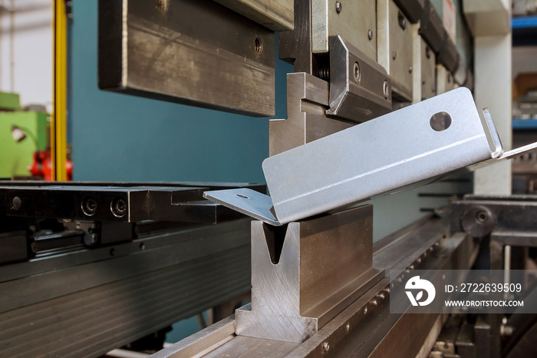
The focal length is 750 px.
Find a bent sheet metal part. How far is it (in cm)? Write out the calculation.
Pixel: (372, 159)
Edges: (206, 198), (492, 122)
Size in the image = sqrt((492 - 206)^2 + (198 - 122)^2) = 296 px
True size: about 22.0 cm
Depth = focal length * true size / size in the image = 750 * 22.0 / 296 = 55.7 cm
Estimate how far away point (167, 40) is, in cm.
53.0
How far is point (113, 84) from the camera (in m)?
0.52
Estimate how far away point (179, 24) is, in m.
0.54
